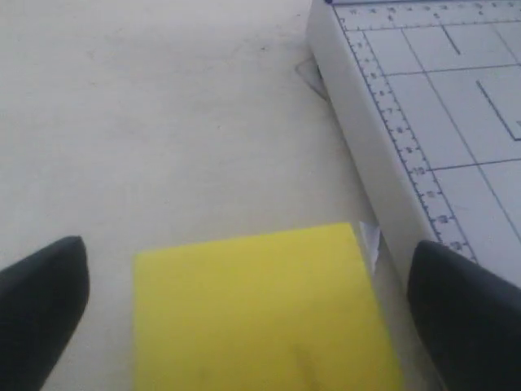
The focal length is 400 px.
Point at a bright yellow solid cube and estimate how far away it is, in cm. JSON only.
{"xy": [260, 322], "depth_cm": 9.4}
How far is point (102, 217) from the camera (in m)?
0.171
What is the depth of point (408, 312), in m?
0.156
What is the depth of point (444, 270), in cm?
10.4
